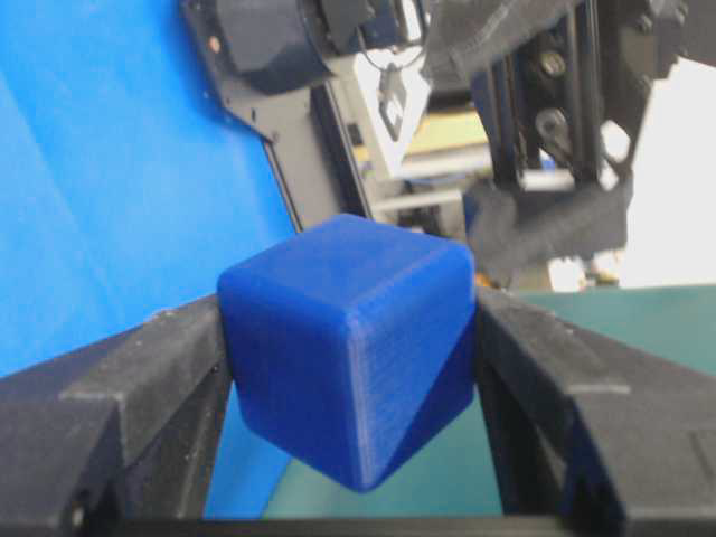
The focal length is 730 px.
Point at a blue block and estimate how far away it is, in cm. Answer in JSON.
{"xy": [349, 318], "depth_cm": 12.7}
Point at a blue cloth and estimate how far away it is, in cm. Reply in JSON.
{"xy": [138, 190], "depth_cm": 50.5}
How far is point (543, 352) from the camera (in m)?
0.113
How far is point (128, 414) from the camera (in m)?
0.101
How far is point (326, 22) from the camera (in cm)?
59.2
